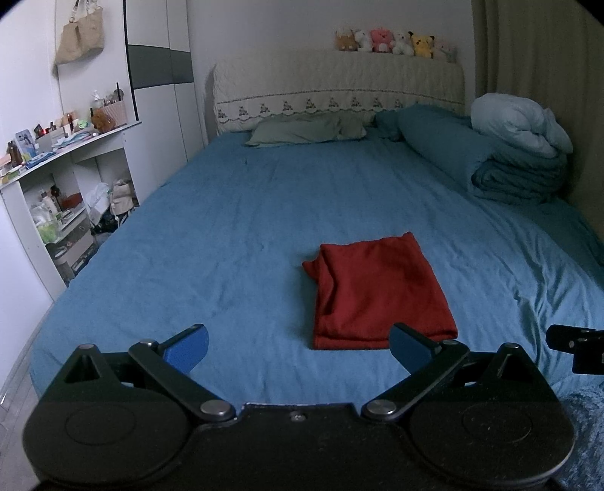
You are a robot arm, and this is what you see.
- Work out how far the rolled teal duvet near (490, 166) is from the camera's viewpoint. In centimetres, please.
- I'd say 73 centimetres.
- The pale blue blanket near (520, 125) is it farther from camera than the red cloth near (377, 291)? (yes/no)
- yes
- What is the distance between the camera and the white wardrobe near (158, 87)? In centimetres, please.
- Looks like 126 centimetres.
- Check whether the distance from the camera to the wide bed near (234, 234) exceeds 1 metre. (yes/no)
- no
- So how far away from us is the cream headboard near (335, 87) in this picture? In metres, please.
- Maybe 1.65 metres.
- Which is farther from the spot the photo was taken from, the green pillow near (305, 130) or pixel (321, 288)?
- The green pillow near (305, 130), I'd say.
